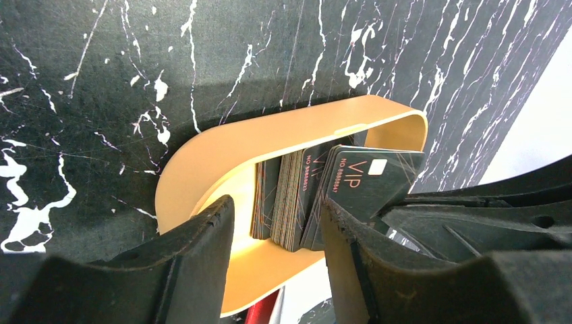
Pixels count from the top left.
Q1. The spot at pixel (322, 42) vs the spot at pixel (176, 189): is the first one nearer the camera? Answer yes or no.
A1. No

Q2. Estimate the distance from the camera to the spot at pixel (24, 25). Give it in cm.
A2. Roughly 9 cm

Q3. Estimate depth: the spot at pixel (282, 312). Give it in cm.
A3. Roughly 26 cm

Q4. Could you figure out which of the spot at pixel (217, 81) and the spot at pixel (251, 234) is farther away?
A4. The spot at pixel (251, 234)

